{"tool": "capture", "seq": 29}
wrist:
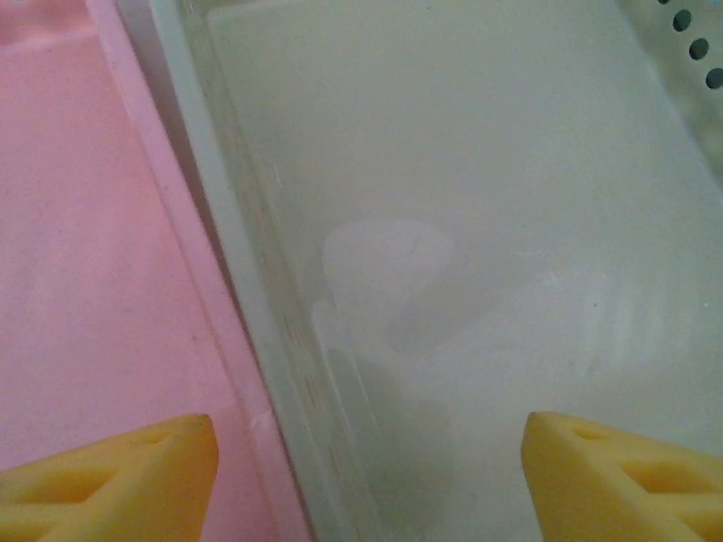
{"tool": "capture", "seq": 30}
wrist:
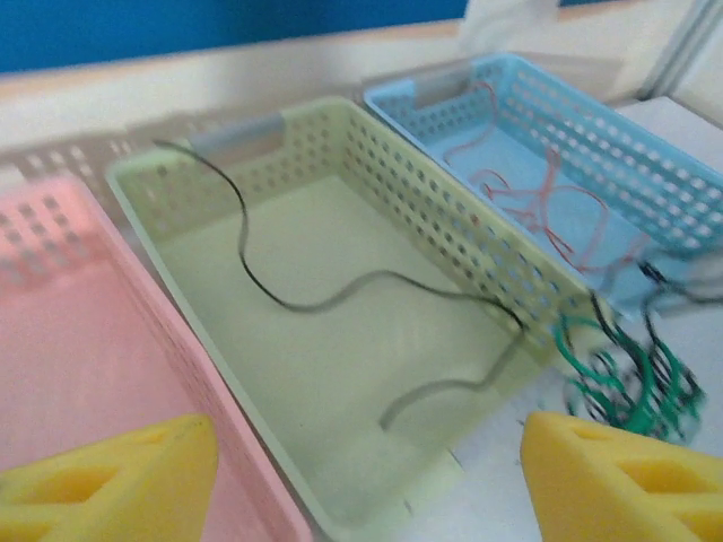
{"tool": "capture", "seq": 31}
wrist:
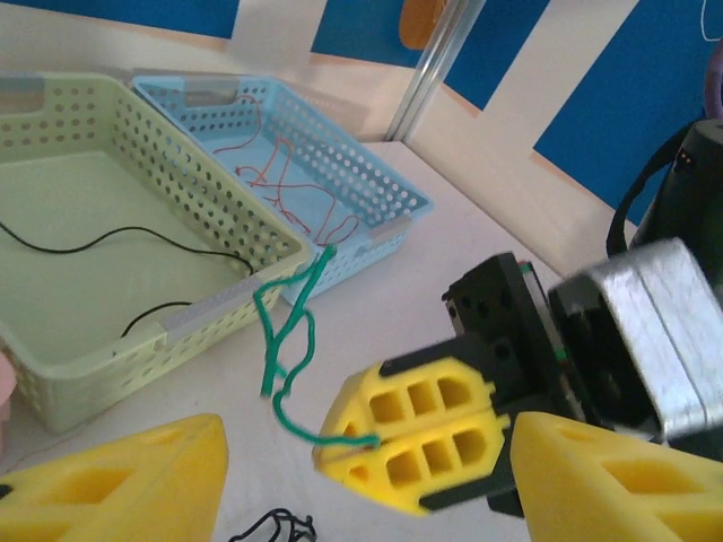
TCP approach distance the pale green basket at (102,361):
116 mm
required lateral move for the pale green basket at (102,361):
Left
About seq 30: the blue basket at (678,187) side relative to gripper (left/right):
Right
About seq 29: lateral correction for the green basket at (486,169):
Right 49 mm
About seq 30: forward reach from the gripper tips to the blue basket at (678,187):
323 mm
